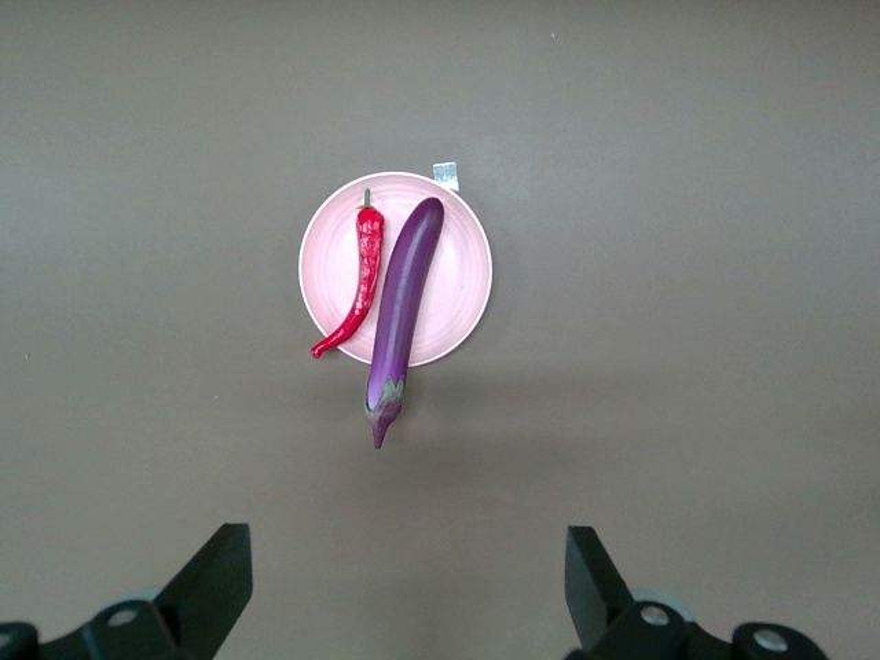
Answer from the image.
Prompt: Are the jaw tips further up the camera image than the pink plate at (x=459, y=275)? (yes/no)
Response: No.

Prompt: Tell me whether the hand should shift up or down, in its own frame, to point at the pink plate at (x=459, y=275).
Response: It's up in the gripper's frame.

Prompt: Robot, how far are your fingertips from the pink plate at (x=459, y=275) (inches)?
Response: About 16.0 inches.

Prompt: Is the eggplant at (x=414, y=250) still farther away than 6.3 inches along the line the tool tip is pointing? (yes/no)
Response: yes

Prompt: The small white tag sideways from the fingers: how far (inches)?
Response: 0.4 inches to the right.

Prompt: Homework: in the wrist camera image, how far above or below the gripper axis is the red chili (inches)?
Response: Around 5.7 inches up, I think.

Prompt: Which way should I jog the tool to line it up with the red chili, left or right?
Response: I'm going with left.

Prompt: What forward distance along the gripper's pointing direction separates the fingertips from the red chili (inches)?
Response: That'd be 15.2 inches.

